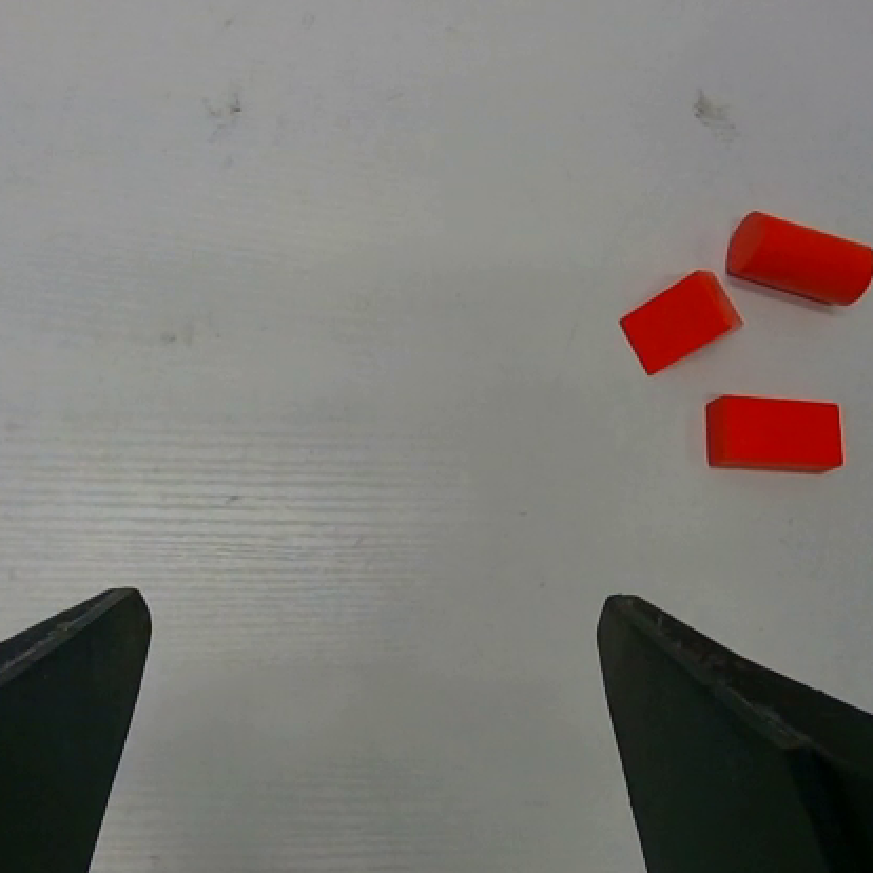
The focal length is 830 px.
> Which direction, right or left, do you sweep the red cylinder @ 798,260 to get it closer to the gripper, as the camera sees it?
Left
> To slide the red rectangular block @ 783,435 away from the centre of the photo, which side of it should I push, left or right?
Left
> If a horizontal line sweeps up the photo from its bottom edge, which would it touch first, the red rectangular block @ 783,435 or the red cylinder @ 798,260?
The red rectangular block
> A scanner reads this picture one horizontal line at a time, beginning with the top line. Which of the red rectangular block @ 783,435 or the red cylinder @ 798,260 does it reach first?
The red cylinder
